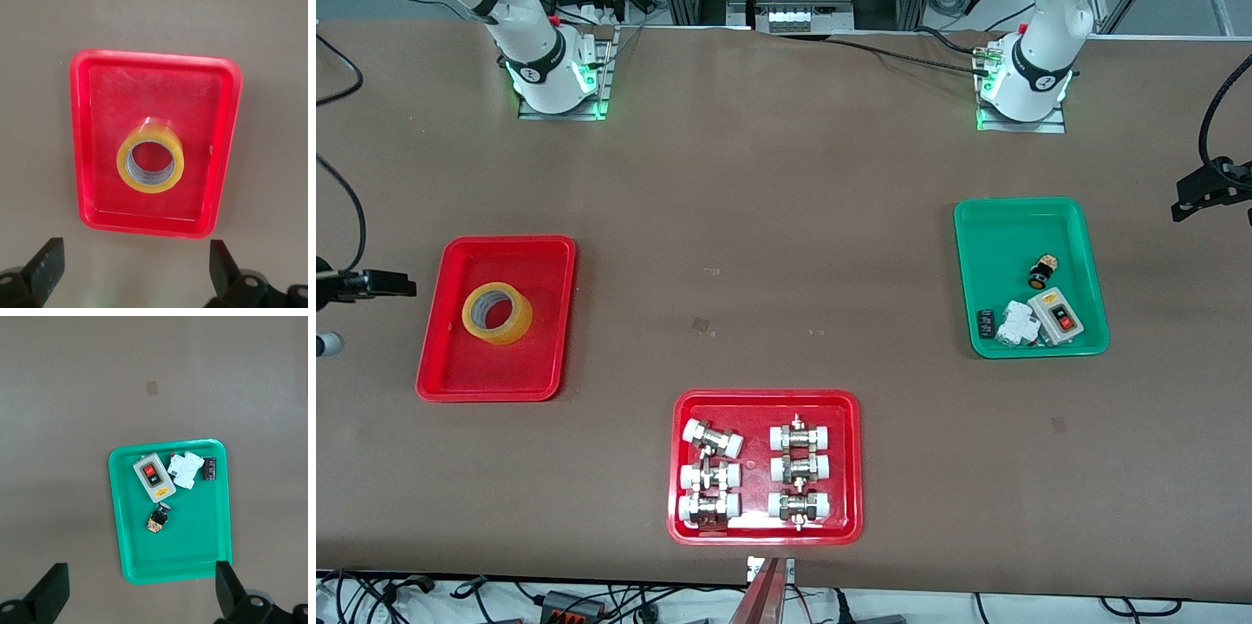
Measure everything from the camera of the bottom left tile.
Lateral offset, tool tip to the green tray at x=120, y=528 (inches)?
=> 3.2 inches left, roughly.
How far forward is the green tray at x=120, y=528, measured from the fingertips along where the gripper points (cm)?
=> 40.3 centimetres or so.
